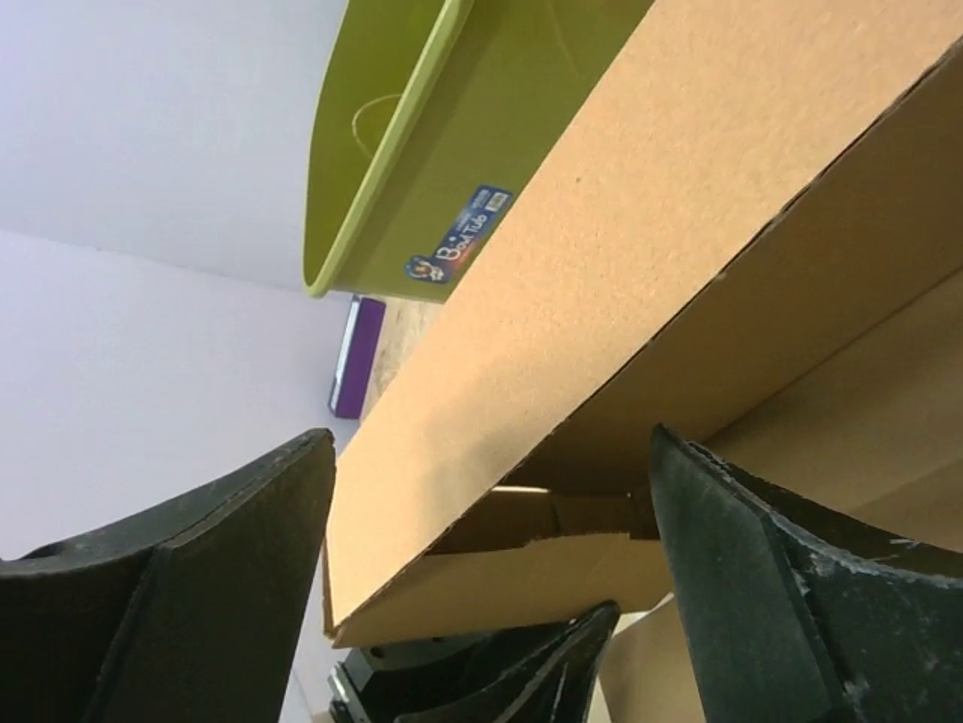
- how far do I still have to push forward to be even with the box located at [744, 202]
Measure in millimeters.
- 10 millimeters
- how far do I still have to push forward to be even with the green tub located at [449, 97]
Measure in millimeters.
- 249 millimeters
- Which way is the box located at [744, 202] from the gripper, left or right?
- right
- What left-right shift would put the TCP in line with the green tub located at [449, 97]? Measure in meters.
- left by 0.024 meters
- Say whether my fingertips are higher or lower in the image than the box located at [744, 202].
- lower
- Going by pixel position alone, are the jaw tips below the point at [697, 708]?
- no
